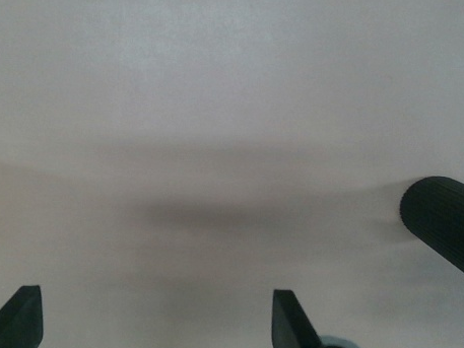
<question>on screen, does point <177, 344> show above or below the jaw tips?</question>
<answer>below</answer>
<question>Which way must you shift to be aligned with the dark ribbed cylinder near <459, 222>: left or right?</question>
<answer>right</answer>
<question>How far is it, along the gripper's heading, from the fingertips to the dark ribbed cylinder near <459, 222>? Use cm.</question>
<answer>roughly 25.9 centimetres</answer>
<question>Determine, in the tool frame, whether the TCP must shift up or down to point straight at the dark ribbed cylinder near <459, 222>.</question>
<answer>down</answer>
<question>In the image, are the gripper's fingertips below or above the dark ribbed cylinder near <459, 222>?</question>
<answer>below</answer>
